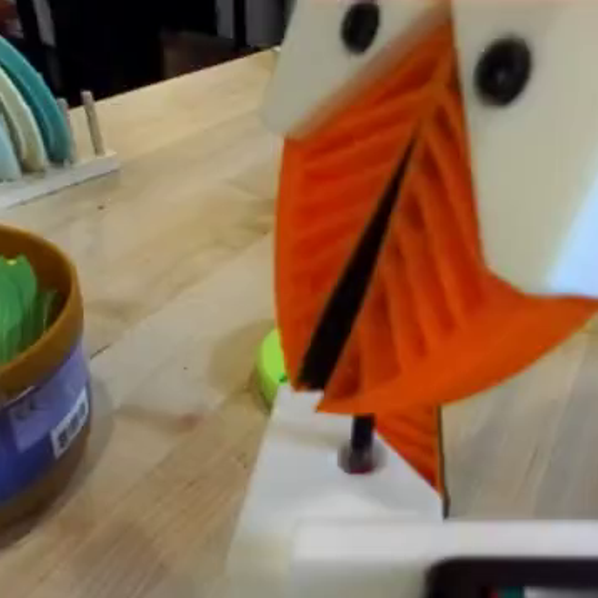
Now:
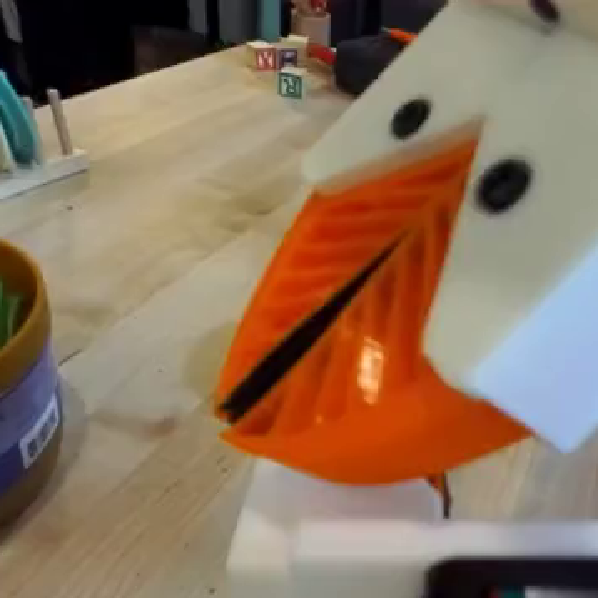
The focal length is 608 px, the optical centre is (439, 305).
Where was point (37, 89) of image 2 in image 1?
[69, 91]
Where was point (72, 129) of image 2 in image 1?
[104, 130]
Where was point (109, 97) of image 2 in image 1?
[139, 100]
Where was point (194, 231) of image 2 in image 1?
[220, 231]
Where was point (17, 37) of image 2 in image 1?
[51, 41]
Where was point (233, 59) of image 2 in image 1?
[258, 63]
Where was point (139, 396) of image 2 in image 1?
[164, 392]
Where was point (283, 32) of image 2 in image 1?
hidden
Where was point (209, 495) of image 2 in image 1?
[231, 490]
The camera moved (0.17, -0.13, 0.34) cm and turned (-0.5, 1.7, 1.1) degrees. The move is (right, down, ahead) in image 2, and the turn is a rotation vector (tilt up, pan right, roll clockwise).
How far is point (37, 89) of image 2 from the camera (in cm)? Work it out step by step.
Same point in image 1: (69, 91)
Lens distortion: small
Without the rotation = (69, 91) rotated by (0.5, -1.7, -1.1) degrees = (38, 88)
Disparity in x = 38 − 37 = 1 px, too small to triangulate
Depth ≈ 240.7 cm
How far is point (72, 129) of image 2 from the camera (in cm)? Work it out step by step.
Same point in image 1: (104, 130)
Lens distortion: small
Without the rotation = (104, 130) rotated by (0.5, -1.7, -1.1) degrees = (76, 128)
Disparity in x = 76 − 72 = 4 px, too small to triangulate
Depth ≈ 62.4 cm
